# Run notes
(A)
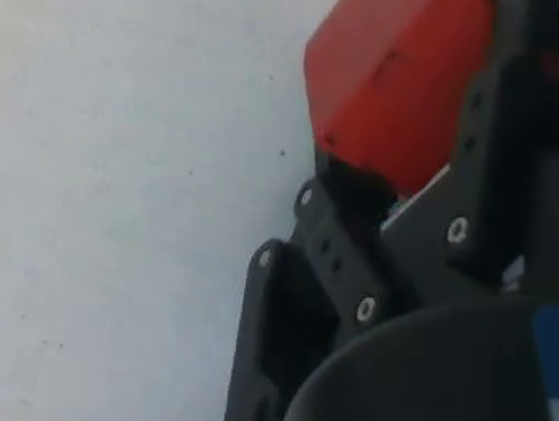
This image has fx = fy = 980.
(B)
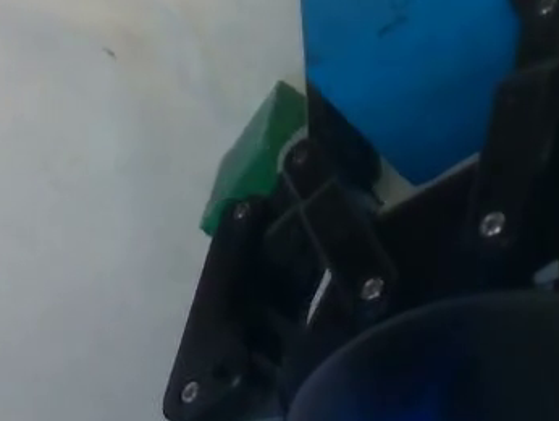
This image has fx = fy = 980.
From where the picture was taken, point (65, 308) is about 48.0 cm away.
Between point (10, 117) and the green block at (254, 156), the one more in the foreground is the green block at (254, 156).
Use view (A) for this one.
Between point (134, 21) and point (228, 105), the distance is 3.5 cm.
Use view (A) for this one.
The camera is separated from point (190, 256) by 30.0 cm.
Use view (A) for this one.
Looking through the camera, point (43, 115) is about 27.0 cm away.
